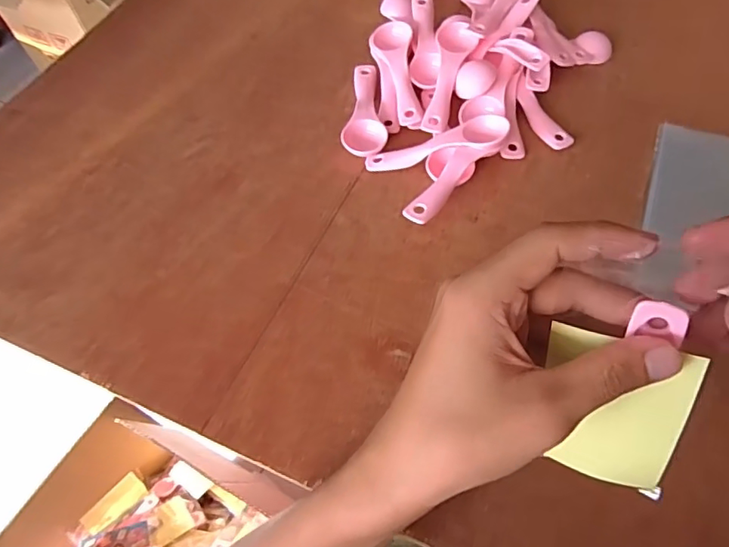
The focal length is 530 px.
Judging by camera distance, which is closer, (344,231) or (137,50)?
(344,231)

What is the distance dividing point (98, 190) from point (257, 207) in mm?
130

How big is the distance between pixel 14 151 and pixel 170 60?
0.16 m

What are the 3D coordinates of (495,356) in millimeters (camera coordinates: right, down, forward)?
(51, 32, 204)

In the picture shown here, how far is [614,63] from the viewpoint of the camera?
0.48 m

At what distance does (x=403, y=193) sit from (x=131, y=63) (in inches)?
12.53

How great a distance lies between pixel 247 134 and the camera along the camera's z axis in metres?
0.46

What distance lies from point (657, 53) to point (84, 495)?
0.97 metres

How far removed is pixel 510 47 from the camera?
1.504 feet

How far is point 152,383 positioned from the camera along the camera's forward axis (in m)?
0.35

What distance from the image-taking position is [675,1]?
532mm

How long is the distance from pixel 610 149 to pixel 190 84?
378 mm

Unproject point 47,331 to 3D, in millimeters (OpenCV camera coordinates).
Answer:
(-222, 41, 384)

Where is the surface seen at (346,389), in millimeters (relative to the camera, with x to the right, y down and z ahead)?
(-11, 76, 346)

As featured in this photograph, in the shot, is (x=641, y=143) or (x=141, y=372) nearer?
(x=141, y=372)

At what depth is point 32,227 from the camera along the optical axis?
1.388 feet

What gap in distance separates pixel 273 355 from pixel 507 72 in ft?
1.02

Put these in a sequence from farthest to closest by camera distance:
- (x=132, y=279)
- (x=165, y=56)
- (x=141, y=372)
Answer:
(x=165, y=56), (x=132, y=279), (x=141, y=372)

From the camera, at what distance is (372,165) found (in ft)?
1.43

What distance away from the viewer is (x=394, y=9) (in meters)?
0.54

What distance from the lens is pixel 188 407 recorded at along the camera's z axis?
0.34 m

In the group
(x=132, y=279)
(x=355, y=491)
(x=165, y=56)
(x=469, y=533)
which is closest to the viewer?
(x=355, y=491)
